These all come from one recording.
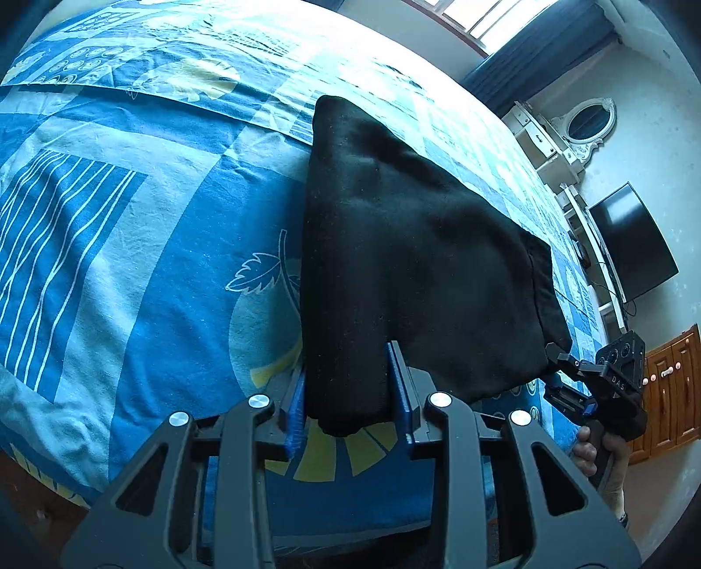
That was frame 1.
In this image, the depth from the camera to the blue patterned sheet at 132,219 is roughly 12 centimetres.
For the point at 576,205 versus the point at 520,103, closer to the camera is the point at 576,205.
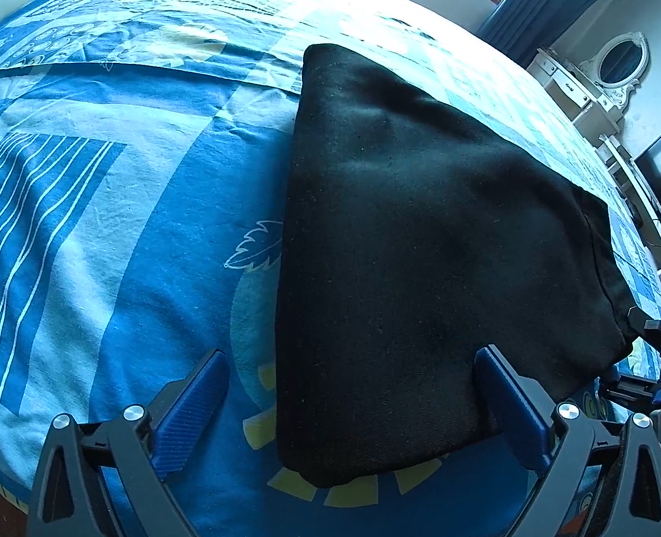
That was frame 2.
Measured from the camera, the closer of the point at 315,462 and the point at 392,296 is the point at 315,462.
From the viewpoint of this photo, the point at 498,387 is 9 centimetres away.
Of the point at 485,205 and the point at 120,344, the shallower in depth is the point at 120,344.
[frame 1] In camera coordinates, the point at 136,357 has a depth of 10 centimetres.
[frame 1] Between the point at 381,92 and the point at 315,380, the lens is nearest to the point at 315,380.
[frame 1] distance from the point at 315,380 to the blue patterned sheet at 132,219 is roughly 14 centimetres
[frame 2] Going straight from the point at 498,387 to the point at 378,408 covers 4 centimetres.
